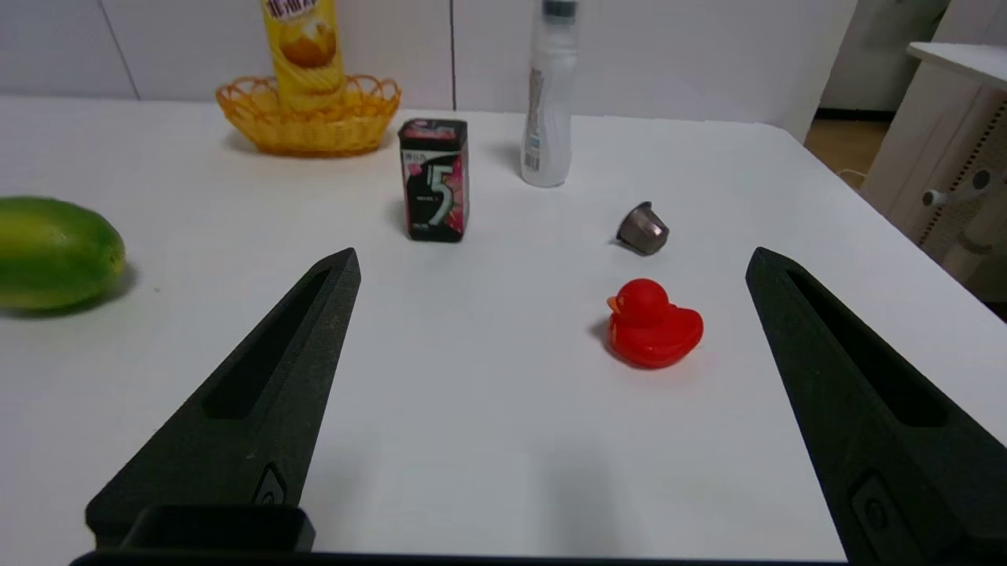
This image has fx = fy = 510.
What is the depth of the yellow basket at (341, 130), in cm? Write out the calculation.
Real size: about 15.7 cm
Edges: (227, 117), (394, 115)
Size in the image = sqrt((394 - 227)^2 + (117 - 115)^2) = 167 px
Depth = focal length * real size / size in the image = 510 * 15.7 / 167 = 47.9 cm
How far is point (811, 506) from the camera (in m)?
0.22
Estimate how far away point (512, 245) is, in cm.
38.9
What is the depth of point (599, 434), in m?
0.25
